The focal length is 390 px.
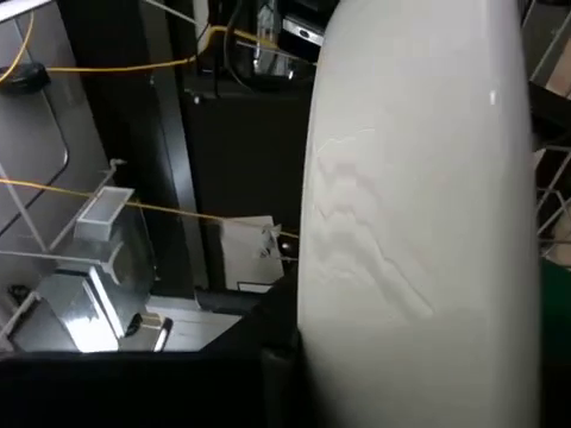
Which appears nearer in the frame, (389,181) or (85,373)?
(85,373)

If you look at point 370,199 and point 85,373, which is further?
point 370,199

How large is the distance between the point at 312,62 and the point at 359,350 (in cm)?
20.1

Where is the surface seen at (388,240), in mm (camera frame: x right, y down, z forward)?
(16, 4, 60)

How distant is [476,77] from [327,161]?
2.7cm

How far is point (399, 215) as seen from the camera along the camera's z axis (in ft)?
0.197

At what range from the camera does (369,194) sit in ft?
0.205

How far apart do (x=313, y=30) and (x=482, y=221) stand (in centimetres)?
19.5

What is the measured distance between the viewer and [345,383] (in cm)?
5.9

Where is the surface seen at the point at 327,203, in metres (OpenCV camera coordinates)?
(0.007, -0.002, 0.065)

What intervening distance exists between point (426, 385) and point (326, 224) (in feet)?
0.095

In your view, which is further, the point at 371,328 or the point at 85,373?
the point at 371,328

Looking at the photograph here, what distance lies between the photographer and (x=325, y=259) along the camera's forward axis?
6.4 cm

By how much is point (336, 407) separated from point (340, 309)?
15mm

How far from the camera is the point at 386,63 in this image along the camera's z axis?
67 millimetres

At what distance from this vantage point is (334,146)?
6.7cm

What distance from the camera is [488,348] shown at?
0.052 m

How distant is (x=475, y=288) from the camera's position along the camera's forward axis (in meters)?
0.053

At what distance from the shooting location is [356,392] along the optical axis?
2.28 inches

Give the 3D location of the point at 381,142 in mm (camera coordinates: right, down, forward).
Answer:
(16, -12, 64)
